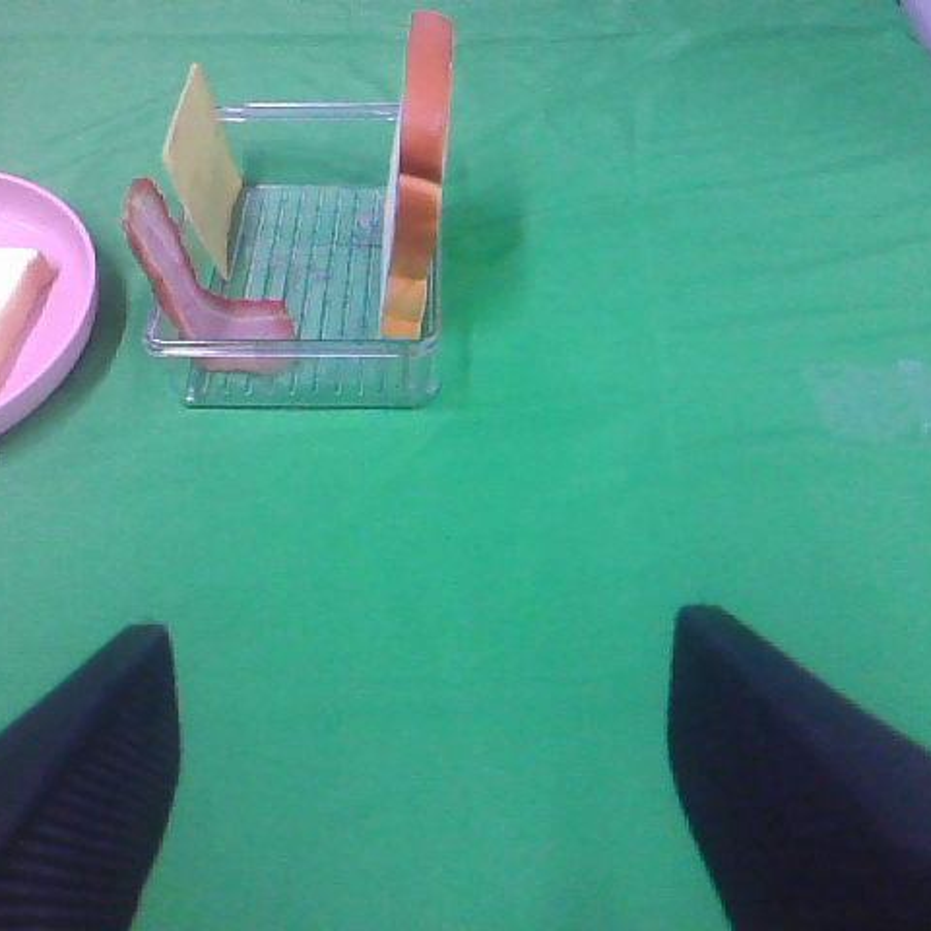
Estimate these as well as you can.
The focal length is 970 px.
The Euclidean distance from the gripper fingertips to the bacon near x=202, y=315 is 37.4 cm.
